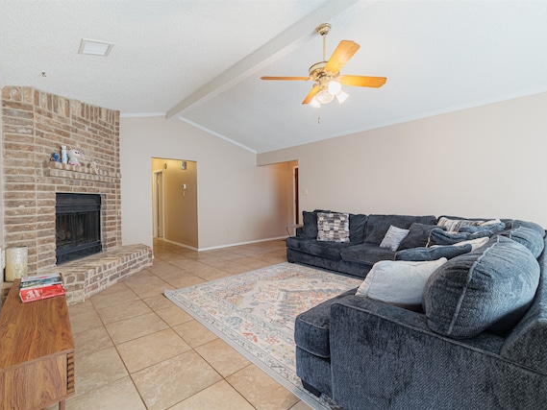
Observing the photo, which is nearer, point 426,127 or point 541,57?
point 541,57

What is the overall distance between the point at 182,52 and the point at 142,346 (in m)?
2.76

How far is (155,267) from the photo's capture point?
4267 millimetres

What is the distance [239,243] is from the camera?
625 cm

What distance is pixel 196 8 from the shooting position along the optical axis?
2.09m

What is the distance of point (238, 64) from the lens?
301 centimetres

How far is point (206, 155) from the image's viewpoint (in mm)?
5616

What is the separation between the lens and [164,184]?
267 inches

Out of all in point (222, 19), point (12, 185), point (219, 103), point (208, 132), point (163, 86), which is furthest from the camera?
point (208, 132)

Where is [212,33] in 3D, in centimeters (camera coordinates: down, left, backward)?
(-158, 56, -242)

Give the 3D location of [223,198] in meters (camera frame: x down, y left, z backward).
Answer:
(-0.15, 1.14, -5.95)

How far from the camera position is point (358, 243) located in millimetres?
4129

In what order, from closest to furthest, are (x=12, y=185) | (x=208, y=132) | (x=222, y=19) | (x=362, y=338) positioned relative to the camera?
1. (x=362, y=338)
2. (x=222, y=19)
3. (x=12, y=185)
4. (x=208, y=132)

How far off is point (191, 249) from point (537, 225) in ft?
17.8

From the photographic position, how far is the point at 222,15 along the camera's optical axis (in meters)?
2.20

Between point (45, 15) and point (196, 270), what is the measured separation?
3.29m

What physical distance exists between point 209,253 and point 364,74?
163 inches

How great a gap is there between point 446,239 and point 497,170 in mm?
1910

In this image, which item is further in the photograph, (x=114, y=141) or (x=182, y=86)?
(x=114, y=141)

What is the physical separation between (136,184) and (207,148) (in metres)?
1.63

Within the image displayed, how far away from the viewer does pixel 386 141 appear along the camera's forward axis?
4.23 metres

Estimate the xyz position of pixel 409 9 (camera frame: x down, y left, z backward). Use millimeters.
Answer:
(-1572, -1083, -2137)

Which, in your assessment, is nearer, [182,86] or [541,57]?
[541,57]
